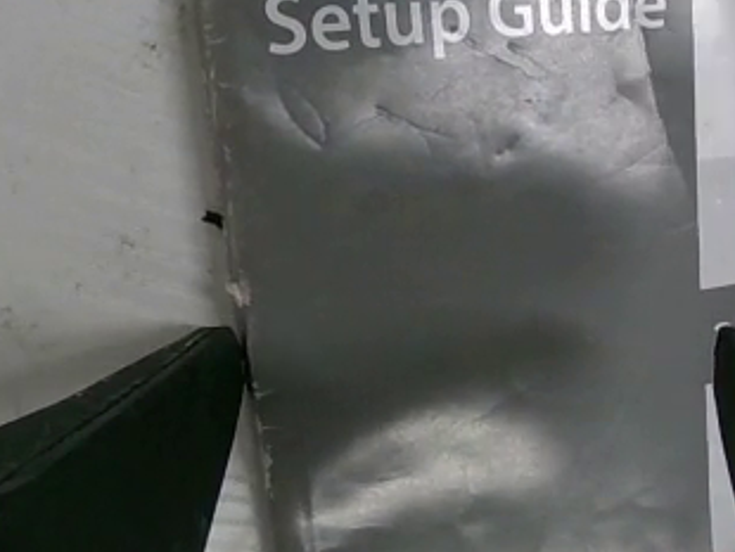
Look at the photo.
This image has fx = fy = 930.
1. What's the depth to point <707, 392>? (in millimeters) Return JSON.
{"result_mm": 176}
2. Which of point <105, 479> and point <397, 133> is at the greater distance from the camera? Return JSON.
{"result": "point <397, 133>"}
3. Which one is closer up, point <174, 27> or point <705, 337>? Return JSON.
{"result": "point <174, 27>"}
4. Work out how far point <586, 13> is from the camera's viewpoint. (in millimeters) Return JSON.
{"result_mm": 156}
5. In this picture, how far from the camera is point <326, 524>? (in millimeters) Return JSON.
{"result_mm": 164}
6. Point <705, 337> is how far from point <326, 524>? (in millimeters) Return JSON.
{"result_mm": 79}
